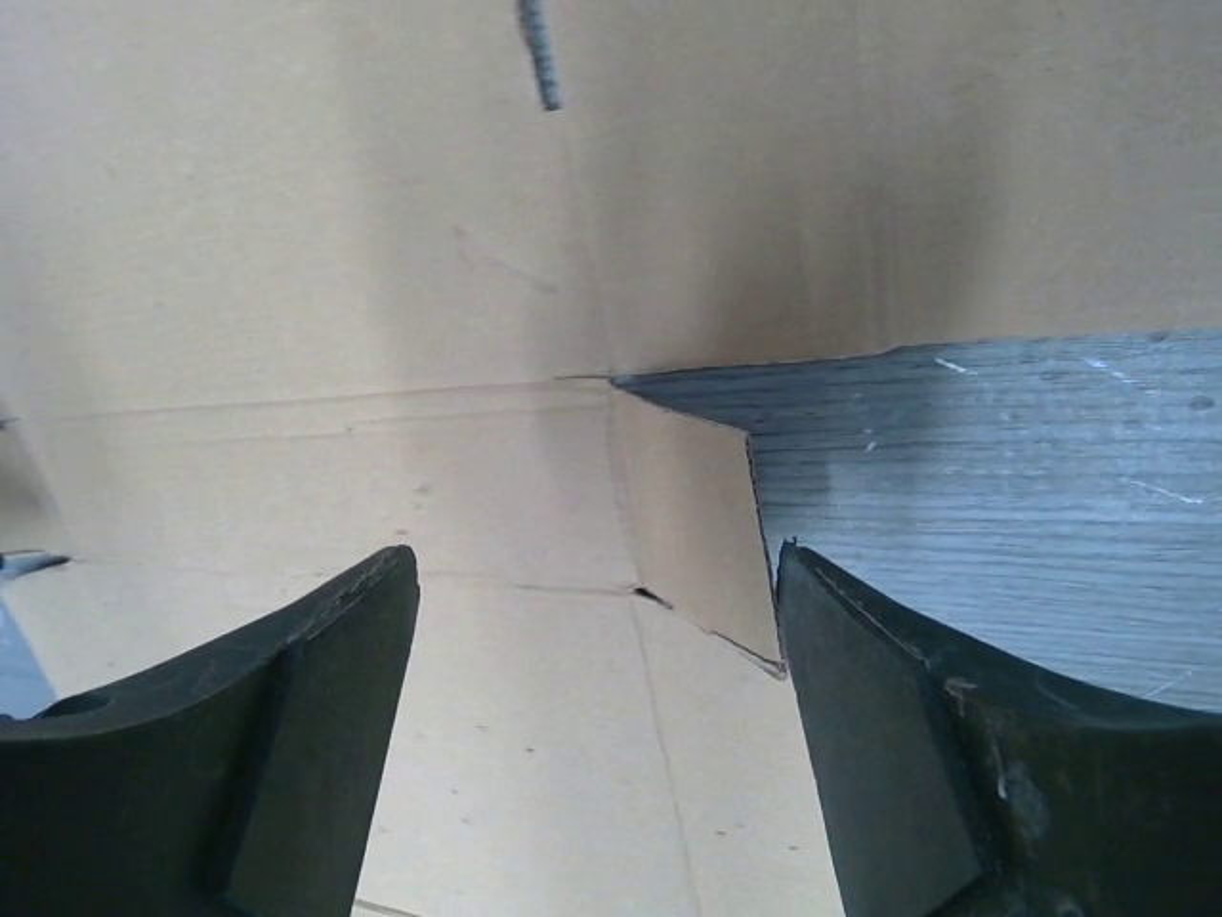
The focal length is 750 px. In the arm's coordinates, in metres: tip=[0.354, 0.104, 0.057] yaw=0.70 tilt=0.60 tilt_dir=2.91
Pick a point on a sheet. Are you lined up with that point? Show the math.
Sheet: pixel (384, 383)
Going straight down, the gripper lands at: (656, 476)
Offset right in the image ≈ -0.079 m
Offset up in the image ≈ 0.015 m
Image right, in the arm's axes = (cos(yaw), sin(yaw)) = (cos(0.70), sin(0.70)) = (0.765, 0.644)
Image up, in the arm's axes = (-sin(yaw), cos(yaw)) = (-0.644, 0.765)
Move = offset right × image right + offset up × image up = -0.079 × (0.765, 0.644) + 0.015 × (-0.644, 0.765) = (-0.070, -0.039) m
Target = tip + move = (0.354, 0.104) + (-0.070, -0.039) = (0.284, 0.065) m
Distance to move = √((-0.070)² + (-0.039)²) = 0.080 m
Lined up (within 0.02 m)? 0.080 ≥ 0.02, so no
